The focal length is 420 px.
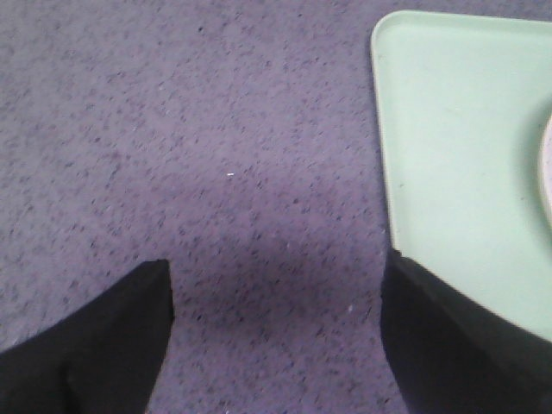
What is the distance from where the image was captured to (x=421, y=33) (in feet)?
1.147

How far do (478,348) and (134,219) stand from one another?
23.5cm

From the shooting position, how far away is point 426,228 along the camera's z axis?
29.3 centimetres

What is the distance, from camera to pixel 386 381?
0.257 m

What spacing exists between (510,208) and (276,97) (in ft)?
0.613

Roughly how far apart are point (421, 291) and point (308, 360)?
18.1 centimetres

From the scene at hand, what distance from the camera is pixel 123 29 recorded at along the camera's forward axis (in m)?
0.319

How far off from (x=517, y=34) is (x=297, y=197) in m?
0.244

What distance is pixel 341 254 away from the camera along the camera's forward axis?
28.0cm

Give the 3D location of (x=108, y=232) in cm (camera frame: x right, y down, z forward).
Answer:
(-10.6, 2.8, 26.6)

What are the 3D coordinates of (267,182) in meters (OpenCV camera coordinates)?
(-0.006, -0.004, 0.291)

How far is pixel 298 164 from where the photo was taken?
299 millimetres

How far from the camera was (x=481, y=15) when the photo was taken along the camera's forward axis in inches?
14.27

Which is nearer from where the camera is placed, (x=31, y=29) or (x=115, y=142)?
(x=115, y=142)

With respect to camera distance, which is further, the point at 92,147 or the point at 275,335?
the point at 92,147

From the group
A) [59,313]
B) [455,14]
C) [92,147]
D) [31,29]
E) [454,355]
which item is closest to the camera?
[454,355]

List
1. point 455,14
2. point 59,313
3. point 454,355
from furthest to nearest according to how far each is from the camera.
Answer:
point 455,14
point 59,313
point 454,355

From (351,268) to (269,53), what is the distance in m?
0.173

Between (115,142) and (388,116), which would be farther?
(388,116)

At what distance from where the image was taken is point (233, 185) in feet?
0.942

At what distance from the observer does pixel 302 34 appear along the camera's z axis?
1.109 ft

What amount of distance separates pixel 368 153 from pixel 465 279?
0.353 feet

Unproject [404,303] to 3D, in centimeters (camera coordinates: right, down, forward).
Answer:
(3.1, 2.7, 10.1)
